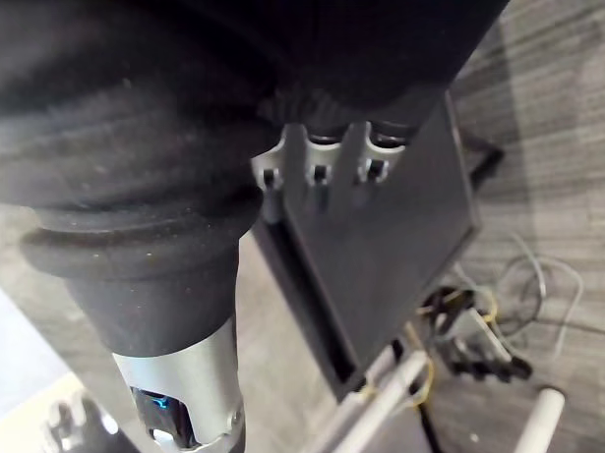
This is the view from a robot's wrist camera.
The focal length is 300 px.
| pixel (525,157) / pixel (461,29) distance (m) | 0.678 |
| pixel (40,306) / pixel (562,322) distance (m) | 0.943 |
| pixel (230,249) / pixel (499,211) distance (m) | 0.770 |
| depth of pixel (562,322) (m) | 0.701 |
